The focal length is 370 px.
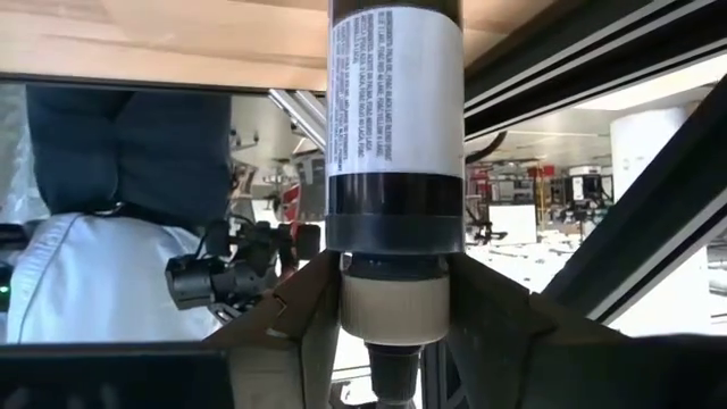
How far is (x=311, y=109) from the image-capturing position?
9.63 inches

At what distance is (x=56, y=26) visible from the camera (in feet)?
0.511

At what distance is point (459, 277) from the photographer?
92mm

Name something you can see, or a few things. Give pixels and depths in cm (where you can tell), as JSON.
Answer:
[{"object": "pale collar", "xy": [395, 307], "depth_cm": 8.5}, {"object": "white shirt", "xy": [102, 273]}, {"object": "white label", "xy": [395, 102], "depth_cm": 8.4}]

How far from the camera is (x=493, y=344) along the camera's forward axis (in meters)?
0.076

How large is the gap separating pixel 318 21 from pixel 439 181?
107 millimetres

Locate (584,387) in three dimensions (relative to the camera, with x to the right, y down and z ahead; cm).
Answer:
(3.1, 2.6, 5.1)

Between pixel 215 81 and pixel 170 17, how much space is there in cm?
7.2

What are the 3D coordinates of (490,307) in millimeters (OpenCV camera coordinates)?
(27, 21, 77)

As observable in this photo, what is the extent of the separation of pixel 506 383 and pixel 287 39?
16.2 cm

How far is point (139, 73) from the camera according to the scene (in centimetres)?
20.8

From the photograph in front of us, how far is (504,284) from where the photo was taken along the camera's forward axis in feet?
0.265

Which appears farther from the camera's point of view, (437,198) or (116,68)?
(116,68)

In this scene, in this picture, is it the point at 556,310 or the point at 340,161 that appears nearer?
the point at 556,310

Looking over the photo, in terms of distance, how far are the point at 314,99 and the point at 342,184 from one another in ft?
0.564

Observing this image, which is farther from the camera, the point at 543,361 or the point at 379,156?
the point at 379,156

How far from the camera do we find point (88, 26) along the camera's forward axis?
0.514ft

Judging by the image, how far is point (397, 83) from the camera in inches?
3.30
